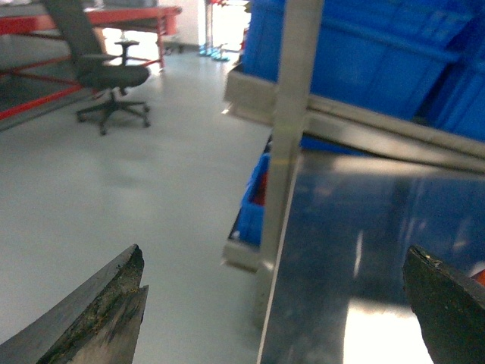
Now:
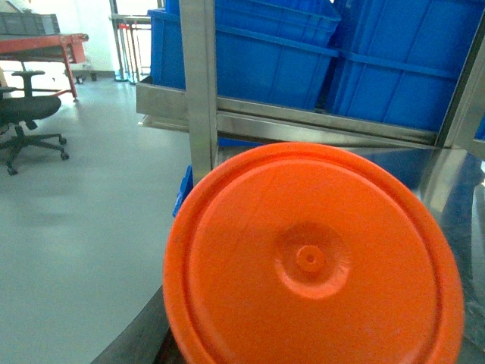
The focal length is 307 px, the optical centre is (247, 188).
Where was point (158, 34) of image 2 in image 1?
[257, 22]
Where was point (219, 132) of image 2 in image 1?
[304, 132]
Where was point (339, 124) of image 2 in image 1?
[441, 141]
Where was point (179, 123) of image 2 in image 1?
[263, 117]
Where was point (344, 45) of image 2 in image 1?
[468, 48]
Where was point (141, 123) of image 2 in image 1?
[226, 111]
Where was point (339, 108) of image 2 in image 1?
[446, 122]
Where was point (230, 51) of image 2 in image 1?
[330, 45]
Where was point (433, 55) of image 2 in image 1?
out of view
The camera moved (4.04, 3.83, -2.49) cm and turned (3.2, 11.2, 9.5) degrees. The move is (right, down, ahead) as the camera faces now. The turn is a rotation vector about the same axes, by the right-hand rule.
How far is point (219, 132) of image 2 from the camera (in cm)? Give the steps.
Same point in image 1: (304, 132)
Lens distortion: small
With the camera's turn undone = (304, 132) rotated by (-3.2, -11.2, -9.5) degrees = (235, 147)
Parallax in x = 235 - 219 = 16 px
Pixels from centre = 235 - 247 = -12 px
Depth = (focal length * move right - pixels from centre * move ahead) / parallax = (307 * 4.04 - (-12) * (-2.49)) / 16 = (1240.28 - 29.88) / 16 = 1210.4 / 16 = 75.7 cm
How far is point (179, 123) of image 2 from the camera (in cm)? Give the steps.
Same point in image 1: (263, 117)
Lens distortion: small
With the camera's turn undone = (263, 117) rotated by (-3.2, -11.2, -9.5) degrees = (192, 137)
Parallax in y = 137 - 123 = 14 px
Pixels from centre = 137 - 188 = -51 px
Depth = (focal length * move down - pixels from centre * move ahead) / parallax = (307 * 3.83 - (-51) * (-2.49)) / 14 = (1175.81 - 126.99) / 14 = 1048.82 / 14 = 74.9 cm
